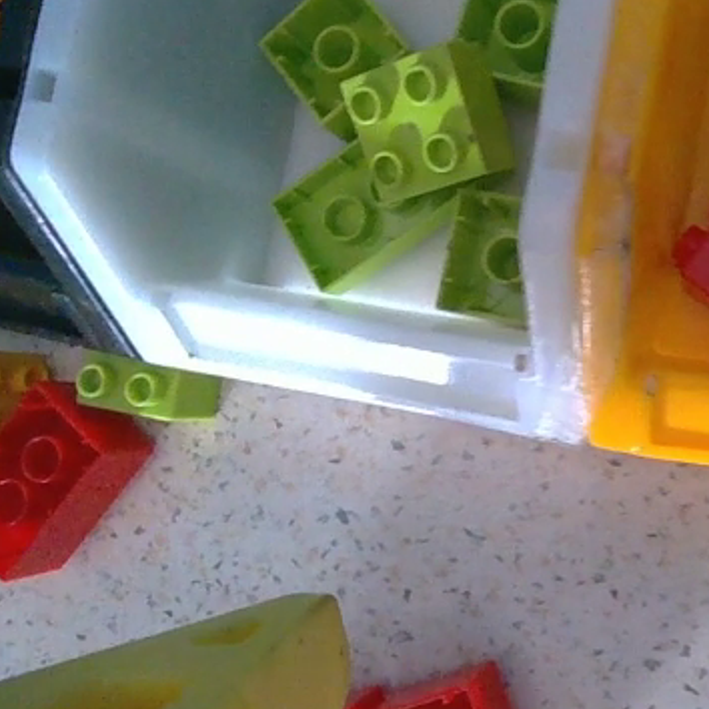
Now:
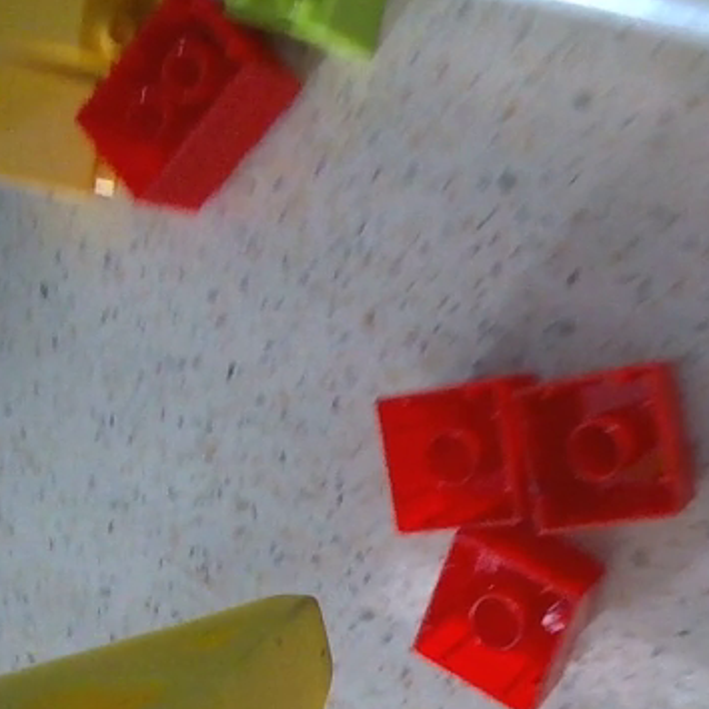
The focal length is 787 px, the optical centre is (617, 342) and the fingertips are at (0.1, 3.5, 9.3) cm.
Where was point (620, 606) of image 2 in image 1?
out of view
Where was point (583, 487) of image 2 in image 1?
out of view
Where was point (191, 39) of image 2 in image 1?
[47, 432]
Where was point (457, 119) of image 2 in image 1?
[294, 466]
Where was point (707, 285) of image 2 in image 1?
[518, 589]
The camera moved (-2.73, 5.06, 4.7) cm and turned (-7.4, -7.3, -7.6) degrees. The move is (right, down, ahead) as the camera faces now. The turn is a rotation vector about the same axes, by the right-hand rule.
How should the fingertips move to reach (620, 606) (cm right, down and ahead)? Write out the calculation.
Same point in image 1: out of view, so can't triangulate
Estimated depth ≈ 18.7 cm
Right of the camera = (x - centre x) × depth / focal length = (620 - 617) × 18.7 / 787 = 0.1 cm
Down from the camera = (y - centre y) × depth / focal length = (606 - 342) × 18.7 / 787 = 6.3 cm
Offset = (right, down, depth) - fingertips = (0.1, 6.3, 18.7) - (0.1, 3.5, 9.3) = (0.0, 2.8, 9.4) cm
Between the fingers? no
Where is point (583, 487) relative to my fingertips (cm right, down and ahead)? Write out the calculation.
Same point in image 1: out of view, so can't triangulate
Estimated depth ≈ 16.6 cm
Right of the camera = (x - centre x) × depth / focal length = (583 - 617) × 16.6 / 787 = -0.7 cm
Down from the camera = (y - centre y) × depth / focal length = (487 - 342) × 16.6 / 787 = 3.1 cm
Offset = (right, down, depth) - fingertips = (-0.7, 3.1, 16.6) - (0.1, 3.5, 9.3) = (-0.8, -0.4, 7.3) cm
Between the fingers? no
